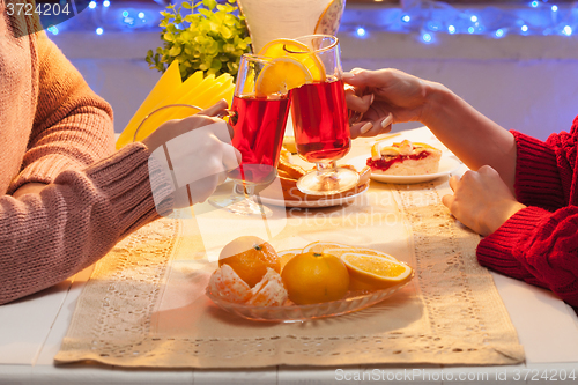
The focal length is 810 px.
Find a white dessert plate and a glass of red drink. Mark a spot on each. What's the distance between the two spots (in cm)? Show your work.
White dessert plate: pixel (413, 178), depth ≈ 110.2 cm
Glass of red drink: pixel (254, 135), depth ≈ 85.6 cm
Offset across the image ≈ 20.8 cm
Depth offset = 110.2 - 85.6 = 24.6 cm
Straight-line distance = sqrt(offset across the image^2 + depth offset^2) = sqrt(20.8^2 + 24.6^2) = 32.2 cm
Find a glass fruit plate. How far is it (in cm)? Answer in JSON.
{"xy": [308, 311], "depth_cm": 74.8}
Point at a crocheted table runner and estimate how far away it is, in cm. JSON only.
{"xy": [388, 330], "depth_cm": 74.6}
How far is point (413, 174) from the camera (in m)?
1.13
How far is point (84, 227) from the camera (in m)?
0.82
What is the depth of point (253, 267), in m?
0.78
